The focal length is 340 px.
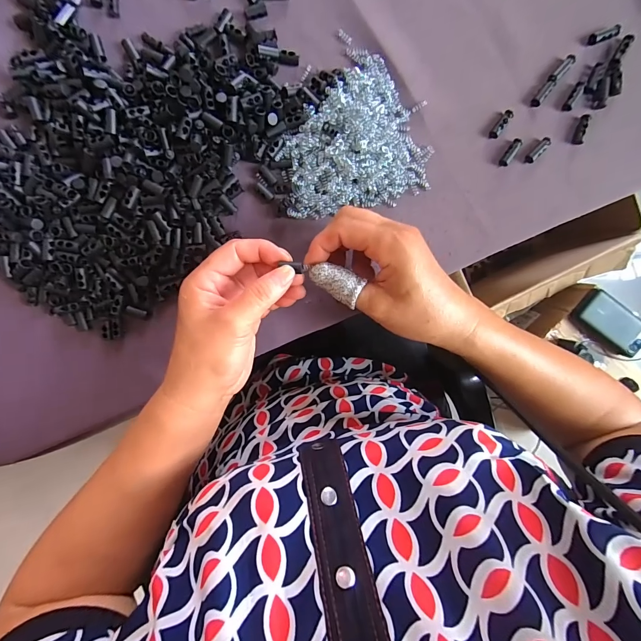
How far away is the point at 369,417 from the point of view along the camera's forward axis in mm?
306

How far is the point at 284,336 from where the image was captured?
0.33 meters

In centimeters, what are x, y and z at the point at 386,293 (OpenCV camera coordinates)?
(4.7, -1.9, 24.1)

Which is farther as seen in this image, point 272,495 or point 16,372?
point 16,372

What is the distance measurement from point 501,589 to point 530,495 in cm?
5.8

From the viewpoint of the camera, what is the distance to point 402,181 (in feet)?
1.01

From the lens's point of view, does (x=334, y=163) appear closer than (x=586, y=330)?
Yes

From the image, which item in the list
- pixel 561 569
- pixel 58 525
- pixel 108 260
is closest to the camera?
pixel 561 569

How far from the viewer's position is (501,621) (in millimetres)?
161

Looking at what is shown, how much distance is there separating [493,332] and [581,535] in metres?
0.13

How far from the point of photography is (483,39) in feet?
0.99

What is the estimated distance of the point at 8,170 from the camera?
0.28 metres

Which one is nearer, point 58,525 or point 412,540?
point 412,540

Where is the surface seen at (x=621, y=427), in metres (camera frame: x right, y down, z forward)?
(0.248, 0.088, 0.280)

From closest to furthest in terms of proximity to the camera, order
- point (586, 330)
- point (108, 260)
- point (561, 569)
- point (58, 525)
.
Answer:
1. point (561, 569)
2. point (58, 525)
3. point (108, 260)
4. point (586, 330)

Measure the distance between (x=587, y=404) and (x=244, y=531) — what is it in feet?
0.91

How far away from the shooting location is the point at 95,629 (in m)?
0.21

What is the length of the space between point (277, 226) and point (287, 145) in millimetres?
69

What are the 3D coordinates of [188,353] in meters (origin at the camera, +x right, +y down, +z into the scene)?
(-0.090, 0.023, 0.231)

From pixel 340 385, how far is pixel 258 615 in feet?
0.66

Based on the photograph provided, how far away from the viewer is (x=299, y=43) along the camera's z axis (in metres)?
0.29

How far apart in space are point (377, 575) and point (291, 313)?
20.9cm

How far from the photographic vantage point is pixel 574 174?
33.0cm
